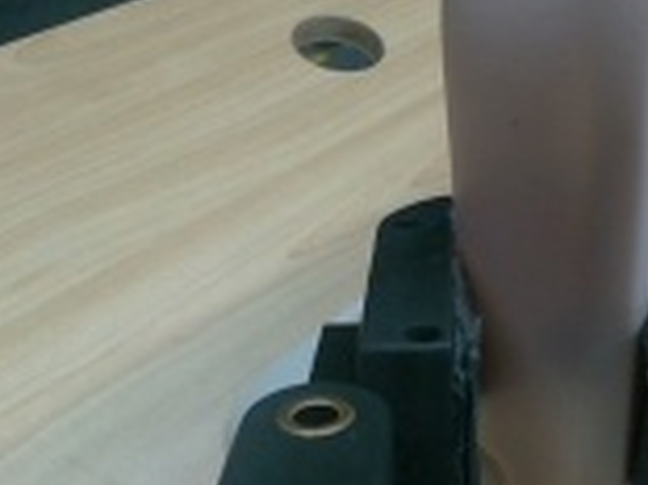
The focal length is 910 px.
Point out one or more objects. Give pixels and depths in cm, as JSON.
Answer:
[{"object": "lid", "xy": [566, 211], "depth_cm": 8.4}]

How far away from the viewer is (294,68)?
481 millimetres

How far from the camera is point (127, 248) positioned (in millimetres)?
387

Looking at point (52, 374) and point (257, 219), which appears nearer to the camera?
point (52, 374)

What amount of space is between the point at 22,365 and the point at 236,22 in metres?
0.23

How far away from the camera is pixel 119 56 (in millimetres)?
469

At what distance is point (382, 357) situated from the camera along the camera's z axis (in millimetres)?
81

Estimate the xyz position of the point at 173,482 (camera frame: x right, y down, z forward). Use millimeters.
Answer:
(-50, 83, 319)

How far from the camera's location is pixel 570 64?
0.254 feet

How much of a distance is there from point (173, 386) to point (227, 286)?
0.05m

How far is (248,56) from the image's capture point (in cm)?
48.2

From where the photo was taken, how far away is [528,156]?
0.275 feet

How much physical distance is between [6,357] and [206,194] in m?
0.11

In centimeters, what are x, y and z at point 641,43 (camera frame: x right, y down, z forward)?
(2.7, -1.7, 7.5)

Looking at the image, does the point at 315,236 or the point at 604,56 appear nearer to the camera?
the point at 604,56

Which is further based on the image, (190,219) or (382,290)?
(190,219)

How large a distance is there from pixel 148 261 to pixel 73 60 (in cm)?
13.2

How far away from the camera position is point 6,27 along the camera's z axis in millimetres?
1538
